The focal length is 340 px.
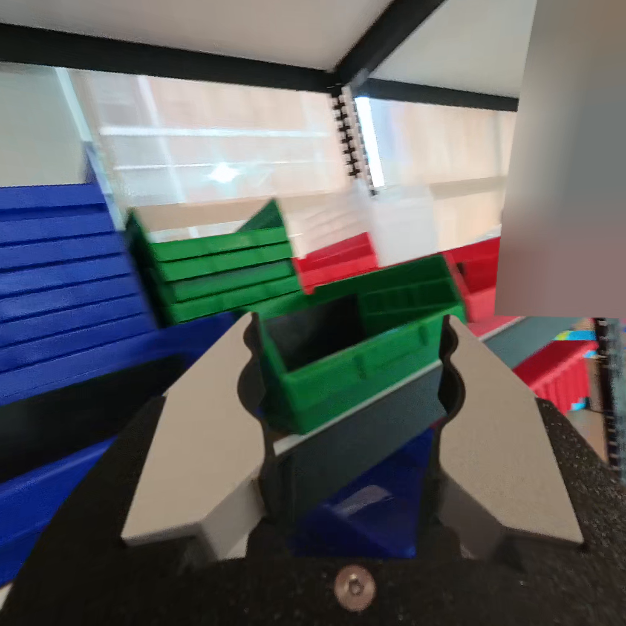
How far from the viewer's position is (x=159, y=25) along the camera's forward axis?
30.49 inches

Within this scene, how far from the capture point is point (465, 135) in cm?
145.4

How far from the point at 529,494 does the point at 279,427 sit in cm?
21.9

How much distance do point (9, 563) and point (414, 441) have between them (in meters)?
0.544

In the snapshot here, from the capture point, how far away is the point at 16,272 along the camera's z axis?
1.421 feet

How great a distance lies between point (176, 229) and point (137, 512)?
0.882m

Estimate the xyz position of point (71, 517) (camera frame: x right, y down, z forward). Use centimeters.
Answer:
(-4.3, 3.8, 6.4)

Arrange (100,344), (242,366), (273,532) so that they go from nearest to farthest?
(273,532) → (242,366) → (100,344)

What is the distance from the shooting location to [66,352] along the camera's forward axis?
0.445 metres

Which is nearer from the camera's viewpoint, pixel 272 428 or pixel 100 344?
pixel 272 428

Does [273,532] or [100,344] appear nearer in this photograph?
[273,532]

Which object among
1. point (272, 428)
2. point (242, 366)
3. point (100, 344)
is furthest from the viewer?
point (100, 344)

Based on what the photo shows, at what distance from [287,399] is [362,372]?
63 mm

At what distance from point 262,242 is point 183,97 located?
21.79 inches

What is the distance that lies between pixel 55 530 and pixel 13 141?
35.64 inches

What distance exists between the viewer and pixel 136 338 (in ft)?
1.548

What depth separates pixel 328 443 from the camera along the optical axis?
26.0cm

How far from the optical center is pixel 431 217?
840 millimetres

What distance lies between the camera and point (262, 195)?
974 millimetres

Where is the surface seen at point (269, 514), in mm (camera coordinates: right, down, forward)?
(-9, 46, 74)

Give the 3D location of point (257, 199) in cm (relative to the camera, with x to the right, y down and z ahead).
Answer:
(-13.7, -28.8, 96.3)

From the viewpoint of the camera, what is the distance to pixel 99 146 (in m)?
0.810
